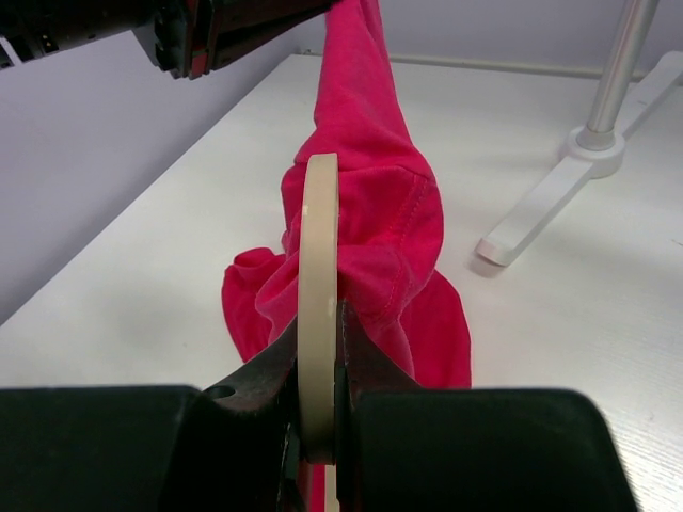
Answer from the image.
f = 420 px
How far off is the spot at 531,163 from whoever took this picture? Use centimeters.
47.2 cm
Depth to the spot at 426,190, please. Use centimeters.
21.0 cm
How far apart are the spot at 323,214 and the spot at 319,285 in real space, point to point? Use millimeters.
16 mm
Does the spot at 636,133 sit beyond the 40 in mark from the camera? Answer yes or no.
No
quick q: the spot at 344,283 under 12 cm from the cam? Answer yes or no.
No
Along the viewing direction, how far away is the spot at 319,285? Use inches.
3.5 in
